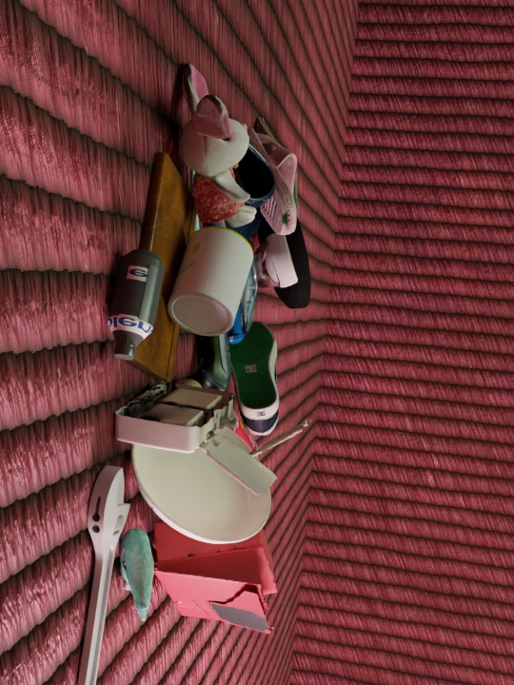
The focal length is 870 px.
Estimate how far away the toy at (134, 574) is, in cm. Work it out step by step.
Edge pixels: (140, 528), (140, 620)
True span across the view: about 10.0 cm
Apparent span = 620 - 528 = 92 px
Distance from the camera = focal length * true span / apparent span = 870 * 10.0 / 92 = 94.6 cm
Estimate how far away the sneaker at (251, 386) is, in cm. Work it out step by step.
Edge pixels: (254, 321), (259, 437)
True span across the view: about 18.8 cm
Apparent span = sqrt((259 - 254)^2 + (437 - 321)^2) = 116 px
Distance from the camera = focal length * true span / apparent span = 870 * 18.8 / 116 = 141.0 cm
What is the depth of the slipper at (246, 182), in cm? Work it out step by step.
Edge pixels: (249, 132), (217, 224)
True span across the view: about 13.5 cm
Apparent span = sqrt((249 - 217)^2 + (224 - 132)^2) = 97 px
Distance from the camera = focal length * true span / apparent span = 870 * 13.5 / 97 = 121.1 cm
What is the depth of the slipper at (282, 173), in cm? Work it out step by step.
Edge pixels: (271, 135), (286, 235)
True span across the view: about 15.2 cm
Apparent span = sqrt((286 - 271)^2 + (235 - 135)^2) = 101 px
Distance from the camera = focal length * true span / apparent span = 870 * 15.2 / 101 = 130.9 cm
